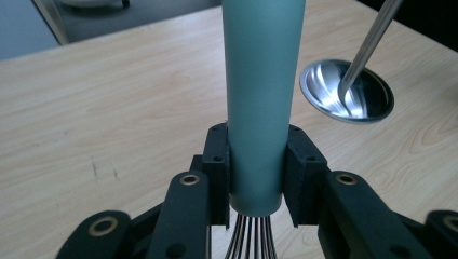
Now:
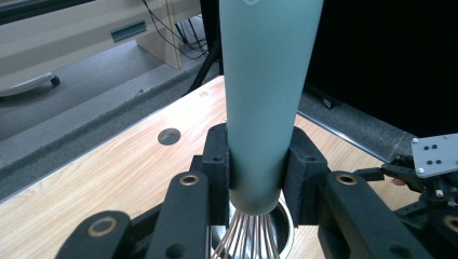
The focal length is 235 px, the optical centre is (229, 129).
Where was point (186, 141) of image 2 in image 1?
hidden
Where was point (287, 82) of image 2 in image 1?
moved
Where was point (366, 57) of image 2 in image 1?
out of view
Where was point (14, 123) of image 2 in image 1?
[88, 32]
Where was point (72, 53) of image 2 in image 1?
out of view
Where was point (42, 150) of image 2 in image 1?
hidden
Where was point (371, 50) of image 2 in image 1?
out of view
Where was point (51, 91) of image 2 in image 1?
[121, 11]
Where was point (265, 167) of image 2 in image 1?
moved
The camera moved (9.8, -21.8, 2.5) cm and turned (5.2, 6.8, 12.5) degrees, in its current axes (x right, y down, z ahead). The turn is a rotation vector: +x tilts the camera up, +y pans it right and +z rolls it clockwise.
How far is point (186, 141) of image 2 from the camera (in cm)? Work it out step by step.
Match in image 1: hidden, so can't triangulate
Estimated depth ≈ 49.4 cm
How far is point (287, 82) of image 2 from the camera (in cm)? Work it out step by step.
Match in image 1: it moved, so can't triangulate
Estimated depth ≈ 6.5 cm
